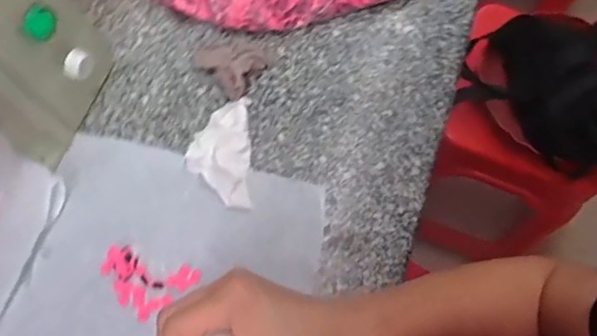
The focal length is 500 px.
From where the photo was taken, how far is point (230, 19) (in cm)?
52.6

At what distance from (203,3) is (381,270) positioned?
0.330 metres

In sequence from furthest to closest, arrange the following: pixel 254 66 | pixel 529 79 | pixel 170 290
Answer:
1. pixel 529 79
2. pixel 254 66
3. pixel 170 290

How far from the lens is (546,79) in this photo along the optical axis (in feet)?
2.417

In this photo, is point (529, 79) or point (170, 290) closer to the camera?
point (170, 290)

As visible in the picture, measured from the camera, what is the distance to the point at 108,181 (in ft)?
1.584

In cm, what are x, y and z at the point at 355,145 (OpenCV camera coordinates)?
(5.8, -2.2, 50.7)

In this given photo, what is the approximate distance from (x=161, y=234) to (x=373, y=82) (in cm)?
26.7

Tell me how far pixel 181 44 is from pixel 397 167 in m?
0.265

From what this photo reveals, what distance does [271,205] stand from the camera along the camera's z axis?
486mm

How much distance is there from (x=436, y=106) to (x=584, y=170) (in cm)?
31.5

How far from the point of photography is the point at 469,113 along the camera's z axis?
74.6cm

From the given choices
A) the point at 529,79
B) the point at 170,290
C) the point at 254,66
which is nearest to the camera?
the point at 170,290

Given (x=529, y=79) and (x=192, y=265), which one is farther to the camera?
(x=529, y=79)

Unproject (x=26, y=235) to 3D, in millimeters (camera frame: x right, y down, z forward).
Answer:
(-251, 62, 458)

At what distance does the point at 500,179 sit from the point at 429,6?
0.383 metres

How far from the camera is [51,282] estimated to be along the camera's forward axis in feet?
1.498

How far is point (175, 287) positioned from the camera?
0.458 meters

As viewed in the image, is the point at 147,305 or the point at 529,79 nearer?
the point at 147,305

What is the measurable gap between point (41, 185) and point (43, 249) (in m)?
0.059

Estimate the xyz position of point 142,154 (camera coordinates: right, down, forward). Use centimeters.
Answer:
(-15.3, -1.3, 49.0)

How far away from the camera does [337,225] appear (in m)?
0.481

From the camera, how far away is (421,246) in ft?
3.862
